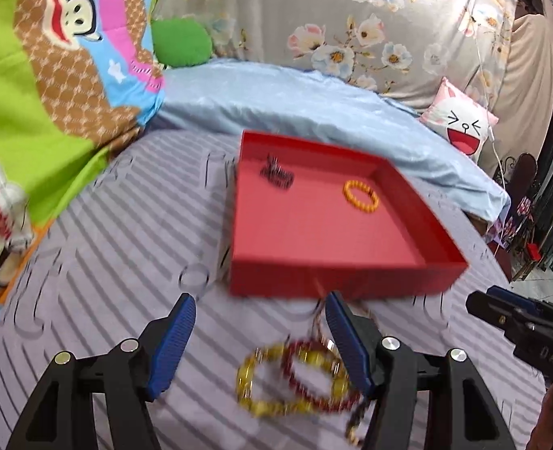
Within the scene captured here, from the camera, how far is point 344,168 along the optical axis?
38.5 centimetres

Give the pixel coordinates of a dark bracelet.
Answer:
[278,173]

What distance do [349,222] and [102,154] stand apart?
375 millimetres

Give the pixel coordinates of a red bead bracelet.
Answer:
(313, 402)

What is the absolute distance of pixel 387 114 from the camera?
0.89 meters

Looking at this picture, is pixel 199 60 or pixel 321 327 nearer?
pixel 321 327

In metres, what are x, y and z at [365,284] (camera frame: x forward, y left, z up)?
(0.192, -0.074, -0.049)

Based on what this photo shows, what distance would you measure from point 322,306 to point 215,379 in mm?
106

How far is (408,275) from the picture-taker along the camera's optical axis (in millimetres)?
190

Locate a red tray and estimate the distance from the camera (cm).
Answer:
[339, 280], 18.2 cm

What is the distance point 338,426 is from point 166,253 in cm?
20.1

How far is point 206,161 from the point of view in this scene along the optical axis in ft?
1.13

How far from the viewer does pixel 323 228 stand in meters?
0.28

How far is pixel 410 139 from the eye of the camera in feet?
2.10

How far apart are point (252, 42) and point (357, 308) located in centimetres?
124.1

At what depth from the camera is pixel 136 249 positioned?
0.663ft

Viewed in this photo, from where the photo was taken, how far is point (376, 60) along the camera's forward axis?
100.4 cm

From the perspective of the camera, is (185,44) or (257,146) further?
(185,44)

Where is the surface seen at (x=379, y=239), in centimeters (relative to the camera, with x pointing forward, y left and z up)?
(28.5, -12.6, -1.7)

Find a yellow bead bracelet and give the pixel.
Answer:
(246,376)

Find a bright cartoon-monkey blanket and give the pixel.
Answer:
(36, 100)

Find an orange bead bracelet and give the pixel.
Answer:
[363,205]

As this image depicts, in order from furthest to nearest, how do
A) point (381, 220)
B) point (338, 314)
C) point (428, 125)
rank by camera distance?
point (428, 125), point (381, 220), point (338, 314)
